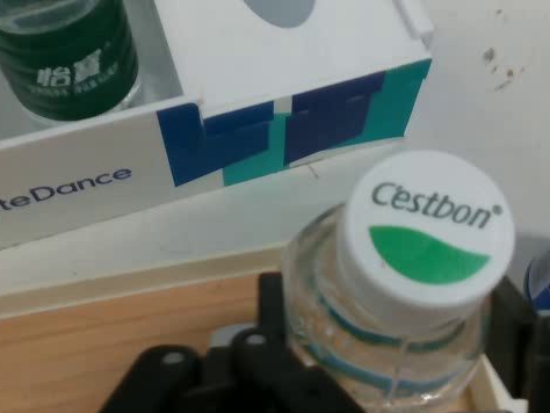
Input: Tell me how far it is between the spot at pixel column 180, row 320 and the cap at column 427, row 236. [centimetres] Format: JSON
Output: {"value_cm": 19.0}
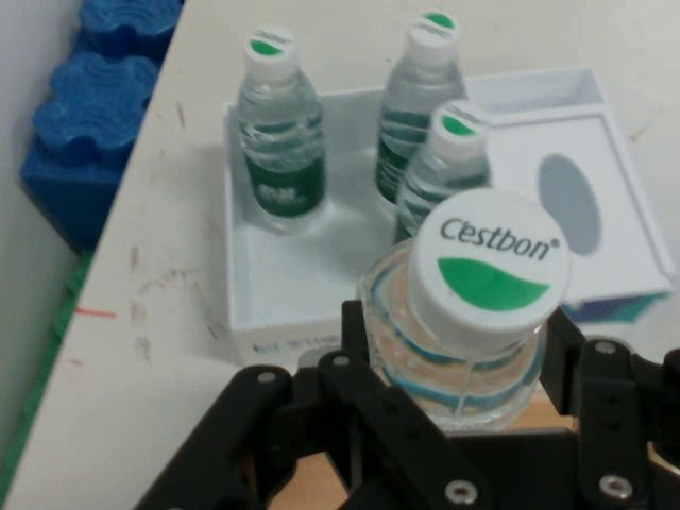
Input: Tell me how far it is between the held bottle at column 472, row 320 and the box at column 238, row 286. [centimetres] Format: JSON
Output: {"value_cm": 33.4}
